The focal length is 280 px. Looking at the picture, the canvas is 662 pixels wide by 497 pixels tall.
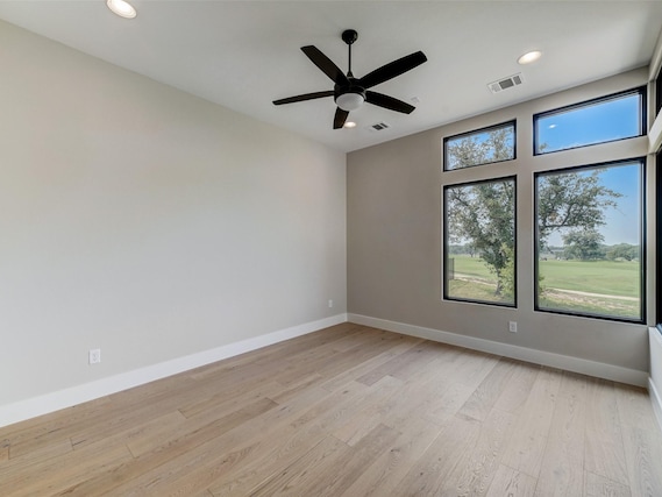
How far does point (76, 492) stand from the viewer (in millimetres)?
1579

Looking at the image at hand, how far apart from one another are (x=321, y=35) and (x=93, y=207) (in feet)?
8.23

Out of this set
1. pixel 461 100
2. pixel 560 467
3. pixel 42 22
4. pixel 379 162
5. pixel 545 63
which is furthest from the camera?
pixel 379 162

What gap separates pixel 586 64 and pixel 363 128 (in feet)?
7.91

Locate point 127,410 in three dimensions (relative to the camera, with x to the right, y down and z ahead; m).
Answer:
(-1.74, 1.38, 2.38)

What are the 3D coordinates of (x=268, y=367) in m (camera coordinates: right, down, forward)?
(-0.73, 1.36, 3.24)

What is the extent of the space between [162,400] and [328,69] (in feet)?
10.3

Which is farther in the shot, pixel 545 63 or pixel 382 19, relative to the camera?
pixel 545 63

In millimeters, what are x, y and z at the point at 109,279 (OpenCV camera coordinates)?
(-2090, 296, 2634)

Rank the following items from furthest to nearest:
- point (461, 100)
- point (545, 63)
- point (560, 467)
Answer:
1. point (461, 100)
2. point (545, 63)
3. point (560, 467)

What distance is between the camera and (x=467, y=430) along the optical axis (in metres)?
2.17

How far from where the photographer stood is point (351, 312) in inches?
204

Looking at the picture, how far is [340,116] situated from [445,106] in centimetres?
153

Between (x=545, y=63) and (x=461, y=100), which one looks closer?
(x=545, y=63)

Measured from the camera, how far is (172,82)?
2.96m

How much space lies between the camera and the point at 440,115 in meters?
3.77

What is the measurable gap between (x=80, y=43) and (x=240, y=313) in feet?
10.0

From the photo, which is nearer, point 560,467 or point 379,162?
point 560,467

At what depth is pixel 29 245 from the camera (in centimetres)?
225

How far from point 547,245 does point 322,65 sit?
10.3 feet

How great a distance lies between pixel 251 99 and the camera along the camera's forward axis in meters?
3.32

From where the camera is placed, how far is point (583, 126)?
10.3 ft

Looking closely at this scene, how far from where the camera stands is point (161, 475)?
1.71 m
